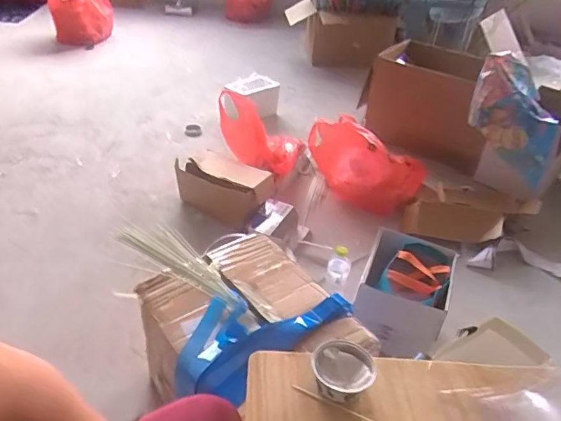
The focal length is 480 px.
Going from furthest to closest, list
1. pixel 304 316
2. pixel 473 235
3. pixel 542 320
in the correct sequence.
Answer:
pixel 473 235, pixel 542 320, pixel 304 316

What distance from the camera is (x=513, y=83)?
78.56 inches

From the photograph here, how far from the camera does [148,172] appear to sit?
209.8 cm

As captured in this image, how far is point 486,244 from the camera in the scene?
173.6 centimetres

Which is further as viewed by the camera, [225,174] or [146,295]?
[225,174]

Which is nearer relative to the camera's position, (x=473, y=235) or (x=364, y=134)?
(x=473, y=235)

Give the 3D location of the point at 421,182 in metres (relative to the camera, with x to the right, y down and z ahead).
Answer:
(0.607, -0.119, 2.071)

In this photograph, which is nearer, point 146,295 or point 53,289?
point 146,295

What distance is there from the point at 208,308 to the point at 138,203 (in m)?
0.996

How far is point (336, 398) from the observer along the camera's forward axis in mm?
635

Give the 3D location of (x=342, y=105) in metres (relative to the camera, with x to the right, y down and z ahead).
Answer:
(0.345, -0.583, 2.678)

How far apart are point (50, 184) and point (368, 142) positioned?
4.432 feet

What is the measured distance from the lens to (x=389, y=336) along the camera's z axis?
126.6cm

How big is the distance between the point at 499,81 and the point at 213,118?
54.32 inches

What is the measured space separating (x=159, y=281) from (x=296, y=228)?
2.754ft

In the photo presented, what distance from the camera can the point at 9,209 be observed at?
6.031 feet

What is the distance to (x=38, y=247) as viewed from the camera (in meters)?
1.709

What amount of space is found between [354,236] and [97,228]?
3.291 ft

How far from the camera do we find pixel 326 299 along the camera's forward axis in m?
1.032

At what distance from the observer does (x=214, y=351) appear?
941 mm

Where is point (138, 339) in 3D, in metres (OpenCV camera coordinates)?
(-0.410, 0.374, 1.395)

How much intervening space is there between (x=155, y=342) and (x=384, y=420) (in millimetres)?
601

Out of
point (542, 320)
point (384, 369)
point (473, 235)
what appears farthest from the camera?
point (473, 235)
